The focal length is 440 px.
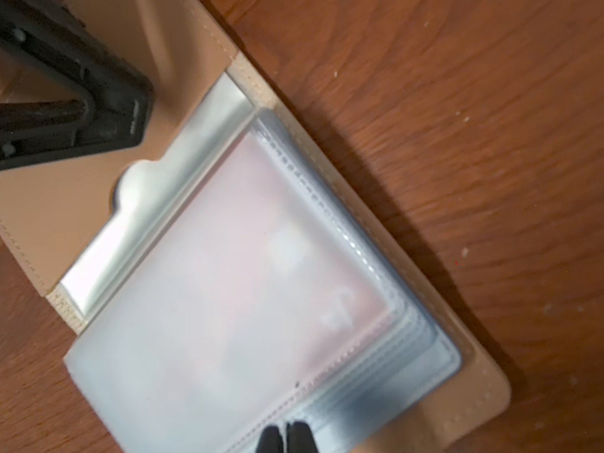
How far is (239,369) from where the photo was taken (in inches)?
4.63

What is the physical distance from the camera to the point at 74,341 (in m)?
0.141

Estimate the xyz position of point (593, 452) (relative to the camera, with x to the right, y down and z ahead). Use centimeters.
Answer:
(6.0, 4.3, 9.5)

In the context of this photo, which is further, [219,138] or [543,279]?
[219,138]

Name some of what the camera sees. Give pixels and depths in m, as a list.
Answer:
- reddish credit card (266,255): 0.111 m

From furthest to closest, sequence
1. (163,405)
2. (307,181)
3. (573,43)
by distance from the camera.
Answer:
(163,405)
(307,181)
(573,43)

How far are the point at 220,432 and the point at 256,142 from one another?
73 millimetres

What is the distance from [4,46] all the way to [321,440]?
0.377ft

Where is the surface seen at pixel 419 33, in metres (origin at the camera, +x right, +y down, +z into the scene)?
(0.026, -0.040, 0.097)

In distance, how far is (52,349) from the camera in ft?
0.530

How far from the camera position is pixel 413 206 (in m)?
0.103

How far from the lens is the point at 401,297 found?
0.328ft

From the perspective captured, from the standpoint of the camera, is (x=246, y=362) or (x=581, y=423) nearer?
(x=581, y=423)

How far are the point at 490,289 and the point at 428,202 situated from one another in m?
0.022

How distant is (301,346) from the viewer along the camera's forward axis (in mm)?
110

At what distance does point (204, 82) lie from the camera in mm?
121

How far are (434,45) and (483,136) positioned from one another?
2.2cm

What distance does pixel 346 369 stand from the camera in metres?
0.107
